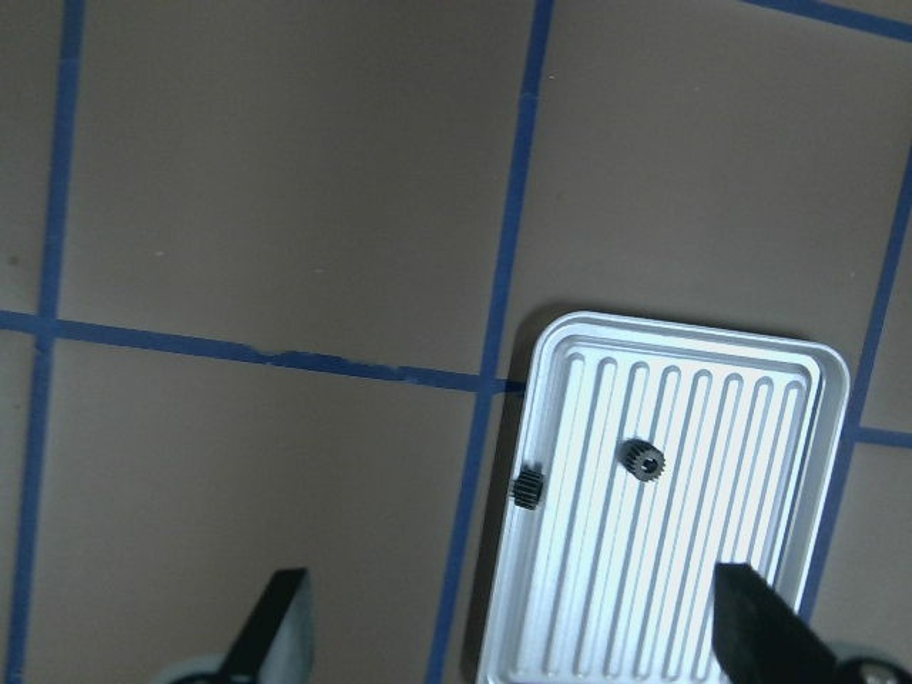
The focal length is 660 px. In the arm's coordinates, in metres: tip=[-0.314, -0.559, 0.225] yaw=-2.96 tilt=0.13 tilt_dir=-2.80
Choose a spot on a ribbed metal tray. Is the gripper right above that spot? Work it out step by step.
Ribbed metal tray: at (603, 590)
Going straight down, the gripper lands at: (431, 407)
Error right in the image ~ 0.105 m
Error up in the image ~ -0.121 m
Image right, in the arm's axes = (cos(yaw), sin(yaw)) = (cos(-2.96), sin(-2.96)) = (-0.984, -0.181)
Image up, in the arm's axes = (-sin(yaw), cos(yaw)) = (0.181, -0.984)
Move = error right * image right + error up * image up = 0.105 * (-0.984, -0.181) + (-0.121) * (0.181, -0.984) = (-0.125, 0.100) m
Target = tip + move = (-0.314, -0.559) + (-0.125, 0.100) = (-0.439, -0.459) m
Distance to move = sqrt((-0.125)**2 + 0.100**2) = 0.160 m
Lined up (within 0.02 m)? 0.160 >= 0.02, so no
